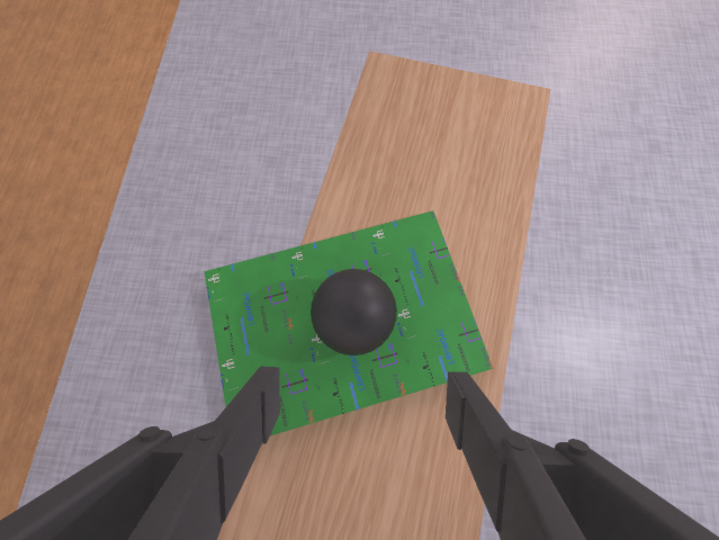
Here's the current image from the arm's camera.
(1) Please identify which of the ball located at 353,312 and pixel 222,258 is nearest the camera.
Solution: The ball located at 353,312.
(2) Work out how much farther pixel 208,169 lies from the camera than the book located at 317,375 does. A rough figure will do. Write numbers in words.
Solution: Seven centimetres.
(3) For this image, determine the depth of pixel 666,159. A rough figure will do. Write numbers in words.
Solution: Thirty-six centimetres.
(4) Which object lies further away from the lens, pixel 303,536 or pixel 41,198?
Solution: Pixel 41,198.
